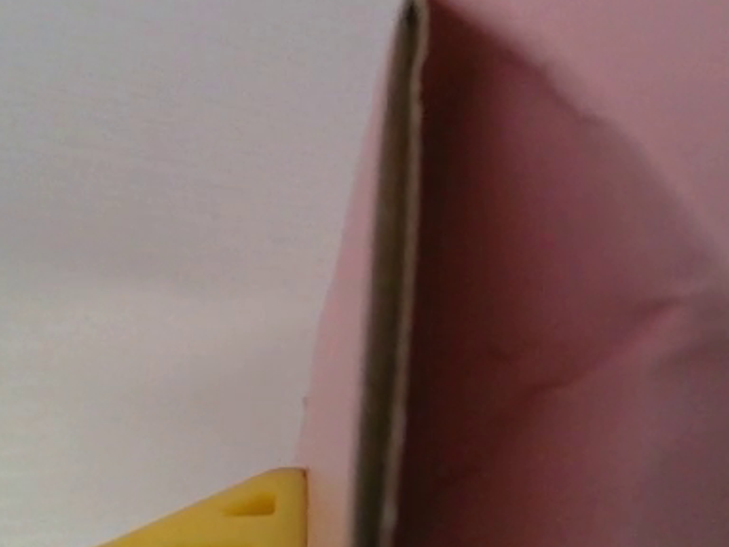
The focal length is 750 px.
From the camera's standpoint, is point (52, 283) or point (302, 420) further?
point (302, 420)

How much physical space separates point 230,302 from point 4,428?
71 millimetres

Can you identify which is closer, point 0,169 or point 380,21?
point 0,169

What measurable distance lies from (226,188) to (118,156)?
3.4 cm

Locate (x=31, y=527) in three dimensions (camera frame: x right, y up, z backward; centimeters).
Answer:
(-8.5, -6.4, -18.8)

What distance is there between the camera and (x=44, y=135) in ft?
0.658

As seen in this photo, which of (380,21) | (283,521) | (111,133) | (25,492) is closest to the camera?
(283,521)

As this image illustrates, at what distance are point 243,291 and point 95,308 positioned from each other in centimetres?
4.5

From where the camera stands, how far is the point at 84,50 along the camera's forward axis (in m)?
0.209

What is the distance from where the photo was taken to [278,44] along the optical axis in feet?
0.807

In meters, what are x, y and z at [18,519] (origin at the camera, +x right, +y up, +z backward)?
(-0.087, -0.062, -0.186)

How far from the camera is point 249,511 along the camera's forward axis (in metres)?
0.080

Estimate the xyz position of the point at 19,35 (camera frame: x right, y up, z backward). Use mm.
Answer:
(-96, 66, -200)

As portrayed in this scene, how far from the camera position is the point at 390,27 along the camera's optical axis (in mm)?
274

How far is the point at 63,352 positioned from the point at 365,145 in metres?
0.121

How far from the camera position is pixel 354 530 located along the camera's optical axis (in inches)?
2.96

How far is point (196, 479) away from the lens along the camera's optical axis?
213 millimetres

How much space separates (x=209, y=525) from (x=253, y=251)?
0.160 m

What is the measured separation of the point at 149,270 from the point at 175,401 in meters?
0.038

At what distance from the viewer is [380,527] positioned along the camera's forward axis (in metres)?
0.077

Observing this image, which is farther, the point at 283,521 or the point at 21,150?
the point at 21,150

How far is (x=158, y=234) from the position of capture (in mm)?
215

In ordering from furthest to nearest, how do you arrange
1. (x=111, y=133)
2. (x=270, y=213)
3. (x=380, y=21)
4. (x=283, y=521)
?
(x=380, y=21) > (x=270, y=213) > (x=111, y=133) > (x=283, y=521)
